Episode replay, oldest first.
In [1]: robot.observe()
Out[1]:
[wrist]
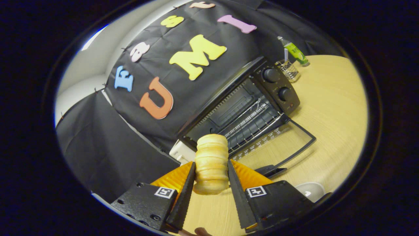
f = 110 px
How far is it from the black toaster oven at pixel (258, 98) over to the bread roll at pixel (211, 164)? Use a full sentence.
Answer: The segment joining the black toaster oven at pixel (258, 98) and the bread roll at pixel (211, 164) has a length of 33.2 cm.
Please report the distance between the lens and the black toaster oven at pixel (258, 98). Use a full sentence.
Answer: The range from the camera to the black toaster oven at pixel (258, 98) is 35.9 cm.
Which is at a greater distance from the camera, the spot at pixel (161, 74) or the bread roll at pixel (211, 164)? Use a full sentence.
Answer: Of the spot at pixel (161, 74) and the bread roll at pixel (211, 164), the camera is farther from the spot at pixel (161, 74).
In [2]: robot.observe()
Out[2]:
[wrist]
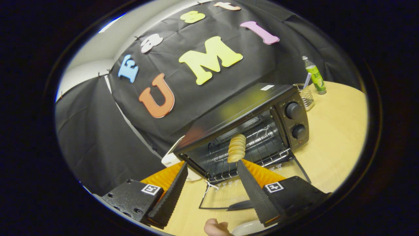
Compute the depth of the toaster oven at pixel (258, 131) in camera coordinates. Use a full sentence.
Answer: The toaster oven at pixel (258, 131) has a depth from the camera of 33.8 cm.
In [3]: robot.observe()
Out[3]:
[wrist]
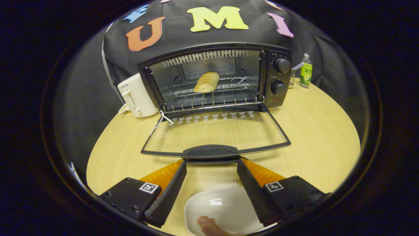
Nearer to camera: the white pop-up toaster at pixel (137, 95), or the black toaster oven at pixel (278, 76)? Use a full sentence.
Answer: Checking the white pop-up toaster at pixel (137, 95) against the black toaster oven at pixel (278, 76), the one with less depth is the black toaster oven.
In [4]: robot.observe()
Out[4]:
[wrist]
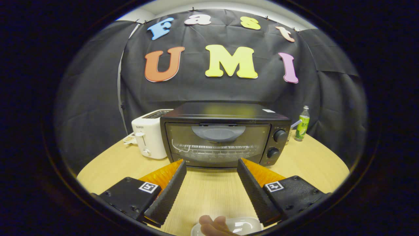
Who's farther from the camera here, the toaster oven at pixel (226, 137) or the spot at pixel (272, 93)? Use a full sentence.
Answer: Of the toaster oven at pixel (226, 137) and the spot at pixel (272, 93), the more remote from the camera is the spot at pixel (272, 93).
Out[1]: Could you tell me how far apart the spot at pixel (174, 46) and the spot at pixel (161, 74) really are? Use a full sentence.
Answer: The distance separating the spot at pixel (174, 46) and the spot at pixel (161, 74) is roughly 29.4 cm.
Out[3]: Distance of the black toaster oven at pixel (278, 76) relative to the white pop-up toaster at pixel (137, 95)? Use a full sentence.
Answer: The real-world distance between the white pop-up toaster at pixel (137, 95) and the black toaster oven at pixel (278, 76) is approximately 35.6 cm.
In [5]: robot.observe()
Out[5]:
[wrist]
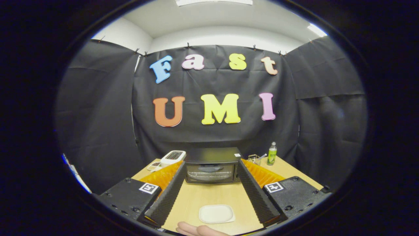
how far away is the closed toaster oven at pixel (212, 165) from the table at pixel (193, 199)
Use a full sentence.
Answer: The actual distance between the table at pixel (193, 199) and the closed toaster oven at pixel (212, 165) is close to 23.4 cm.
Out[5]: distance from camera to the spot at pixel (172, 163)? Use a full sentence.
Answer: From where the picture was taken, the spot at pixel (172, 163) is about 51.8 cm away.
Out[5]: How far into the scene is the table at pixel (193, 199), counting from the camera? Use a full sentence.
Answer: The table at pixel (193, 199) lies at roughly 37.6 cm from the camera.
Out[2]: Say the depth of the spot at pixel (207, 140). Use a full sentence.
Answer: Relative to the camera, the spot at pixel (207, 140) sits at a depth of 21.1 cm.
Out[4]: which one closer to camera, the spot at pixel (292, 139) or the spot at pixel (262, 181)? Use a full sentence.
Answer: Between the spot at pixel (292, 139) and the spot at pixel (262, 181), the one that comes first in depth is the spot at pixel (262, 181).
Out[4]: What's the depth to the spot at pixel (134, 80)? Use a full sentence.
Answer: In camera coordinates, the spot at pixel (134, 80) has a depth of 58.4 cm.
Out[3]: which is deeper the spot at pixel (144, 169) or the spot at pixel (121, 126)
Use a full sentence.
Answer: Between the spot at pixel (121, 126) and the spot at pixel (144, 169), the one that lies farther from the camera is the spot at pixel (121, 126).
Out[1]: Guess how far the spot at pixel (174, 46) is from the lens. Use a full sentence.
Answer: The camera is separated from the spot at pixel (174, 46) by 59.8 cm.
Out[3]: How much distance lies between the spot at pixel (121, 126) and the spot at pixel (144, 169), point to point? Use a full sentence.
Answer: The real-world distance between the spot at pixel (121, 126) and the spot at pixel (144, 169) is approximately 26.1 cm.
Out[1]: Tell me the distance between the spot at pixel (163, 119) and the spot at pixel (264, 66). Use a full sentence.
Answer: Going straight from the spot at pixel (163, 119) to the spot at pixel (264, 66) covers 79.7 cm.
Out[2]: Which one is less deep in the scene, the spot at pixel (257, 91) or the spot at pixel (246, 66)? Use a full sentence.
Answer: From the camera's viewpoint, the closer of the spot at pixel (257, 91) and the spot at pixel (246, 66) is the spot at pixel (257, 91).
